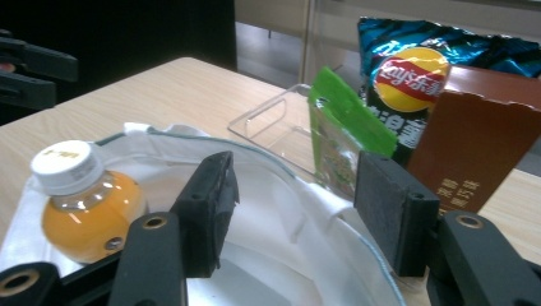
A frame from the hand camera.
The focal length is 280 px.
Does pixel 81,40 sit beyond the 2.8 meters mark from the camera? Answer yes or no.
no

Is pixel 140,170 less than 0.2 meters from the camera? Answer yes or no.
no

Please report the distance between the lens and pixel 213,225. Round it. Reply in plain English.
Around 0.07 meters.

